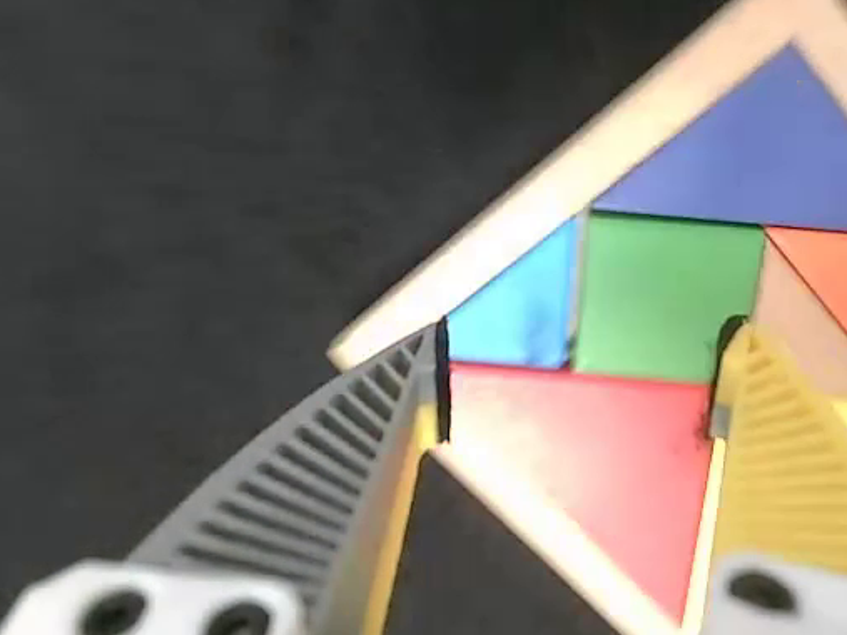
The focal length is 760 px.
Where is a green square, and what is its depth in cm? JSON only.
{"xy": [664, 283], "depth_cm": 15.5}
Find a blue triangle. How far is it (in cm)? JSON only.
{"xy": [775, 156], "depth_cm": 14.5}
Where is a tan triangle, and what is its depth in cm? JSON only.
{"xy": [791, 311], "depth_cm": 15.7}
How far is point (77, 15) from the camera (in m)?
0.148
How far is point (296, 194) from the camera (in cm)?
15.8
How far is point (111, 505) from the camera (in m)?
0.192
